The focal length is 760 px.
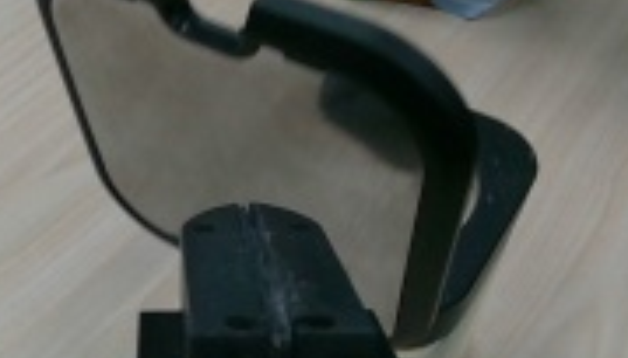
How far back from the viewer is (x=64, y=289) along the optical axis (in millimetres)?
258

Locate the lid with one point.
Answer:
(240, 138)

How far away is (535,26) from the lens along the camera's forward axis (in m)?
0.400

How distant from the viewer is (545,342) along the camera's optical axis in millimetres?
262

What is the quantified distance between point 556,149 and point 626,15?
120 mm

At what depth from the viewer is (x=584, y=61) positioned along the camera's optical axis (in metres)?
0.381

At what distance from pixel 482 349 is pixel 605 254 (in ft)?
0.219

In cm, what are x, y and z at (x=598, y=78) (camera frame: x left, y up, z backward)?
(-12.6, 4.5, -37.2)

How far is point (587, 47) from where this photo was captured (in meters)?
0.390

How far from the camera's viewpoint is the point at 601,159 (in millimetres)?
330

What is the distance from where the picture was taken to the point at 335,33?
0.118 m

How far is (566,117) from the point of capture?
0.349m

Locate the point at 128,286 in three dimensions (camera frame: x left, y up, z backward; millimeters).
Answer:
(66, -38, -262)
